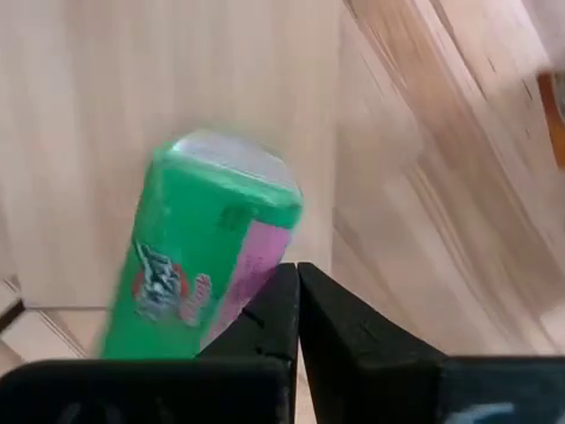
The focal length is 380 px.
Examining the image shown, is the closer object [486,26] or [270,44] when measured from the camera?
[270,44]

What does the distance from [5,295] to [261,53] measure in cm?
26.4

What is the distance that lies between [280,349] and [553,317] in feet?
1.117

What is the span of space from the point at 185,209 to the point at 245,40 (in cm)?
13.6

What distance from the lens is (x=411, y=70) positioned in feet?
0.836

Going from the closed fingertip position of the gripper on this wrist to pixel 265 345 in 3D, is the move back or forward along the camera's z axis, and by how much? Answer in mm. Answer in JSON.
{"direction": "back", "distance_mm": 48}

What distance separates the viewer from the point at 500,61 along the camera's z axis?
25.7cm

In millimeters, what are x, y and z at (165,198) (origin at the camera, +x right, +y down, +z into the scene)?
(-31, -4, 100)

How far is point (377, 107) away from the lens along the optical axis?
10.24 inches

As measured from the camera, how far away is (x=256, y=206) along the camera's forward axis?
3.97 inches

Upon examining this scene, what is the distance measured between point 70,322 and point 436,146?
30.5 cm

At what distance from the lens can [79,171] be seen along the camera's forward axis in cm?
21.5

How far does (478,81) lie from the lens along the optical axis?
10.21 inches

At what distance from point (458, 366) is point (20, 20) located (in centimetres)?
24.8

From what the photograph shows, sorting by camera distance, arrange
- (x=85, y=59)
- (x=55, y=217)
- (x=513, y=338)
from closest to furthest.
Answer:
(x=85, y=59) < (x=55, y=217) < (x=513, y=338)

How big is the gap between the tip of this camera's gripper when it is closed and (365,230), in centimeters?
18.3

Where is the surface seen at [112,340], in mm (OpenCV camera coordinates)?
(-50, 38, 110)

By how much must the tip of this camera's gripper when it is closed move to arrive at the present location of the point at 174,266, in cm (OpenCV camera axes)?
(-3.5, -0.4, -0.6)

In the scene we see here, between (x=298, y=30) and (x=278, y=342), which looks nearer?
(x=278, y=342)

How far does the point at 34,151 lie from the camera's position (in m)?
0.210

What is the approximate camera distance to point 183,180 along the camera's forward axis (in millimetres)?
98

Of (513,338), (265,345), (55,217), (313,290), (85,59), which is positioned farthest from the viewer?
(513,338)

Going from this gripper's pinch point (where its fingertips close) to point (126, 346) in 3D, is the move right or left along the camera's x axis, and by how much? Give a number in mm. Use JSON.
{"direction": "left", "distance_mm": 51}

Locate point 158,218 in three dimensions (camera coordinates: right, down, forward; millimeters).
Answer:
(-33, 2, 101)

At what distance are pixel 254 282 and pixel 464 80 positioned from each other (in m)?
0.227

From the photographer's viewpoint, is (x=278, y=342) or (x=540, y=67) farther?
(x=540, y=67)

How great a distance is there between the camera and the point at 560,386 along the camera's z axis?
0.036m
